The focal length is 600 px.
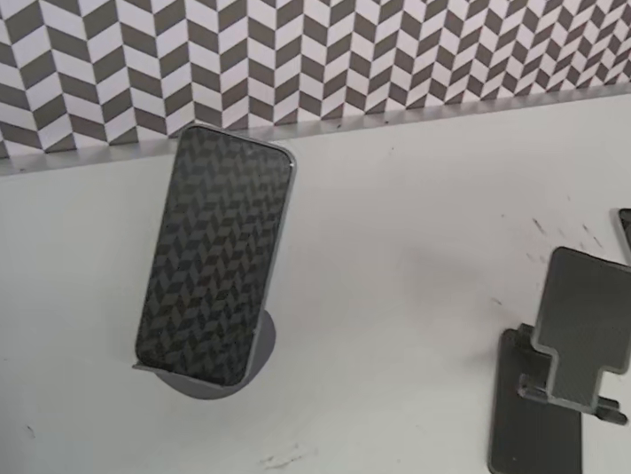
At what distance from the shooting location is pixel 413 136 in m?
0.624

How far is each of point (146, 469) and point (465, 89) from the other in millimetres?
490

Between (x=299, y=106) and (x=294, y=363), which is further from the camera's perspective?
(x=299, y=106)

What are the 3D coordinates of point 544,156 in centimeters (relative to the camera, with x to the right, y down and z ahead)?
(25.9, -8.3, 62.9)

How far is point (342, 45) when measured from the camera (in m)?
0.587

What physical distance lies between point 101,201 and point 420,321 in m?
0.282

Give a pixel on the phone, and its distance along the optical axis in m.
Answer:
[214, 252], 0.404 m

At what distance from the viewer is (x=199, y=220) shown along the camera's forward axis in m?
0.402

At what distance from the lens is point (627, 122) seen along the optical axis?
2.241 feet

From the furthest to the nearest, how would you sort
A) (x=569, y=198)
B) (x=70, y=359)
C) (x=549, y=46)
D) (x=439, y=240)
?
(x=549, y=46)
(x=569, y=198)
(x=439, y=240)
(x=70, y=359)

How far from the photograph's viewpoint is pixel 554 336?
38.7cm

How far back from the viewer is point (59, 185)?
0.541 meters

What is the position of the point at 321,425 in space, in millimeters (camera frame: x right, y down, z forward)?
(8, 124, 440)

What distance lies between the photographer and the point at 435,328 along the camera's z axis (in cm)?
49.2

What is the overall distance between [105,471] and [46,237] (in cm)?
18.4

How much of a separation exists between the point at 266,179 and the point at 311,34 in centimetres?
23.3

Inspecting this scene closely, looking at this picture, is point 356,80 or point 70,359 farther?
point 356,80

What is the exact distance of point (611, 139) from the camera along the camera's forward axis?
65.9 centimetres
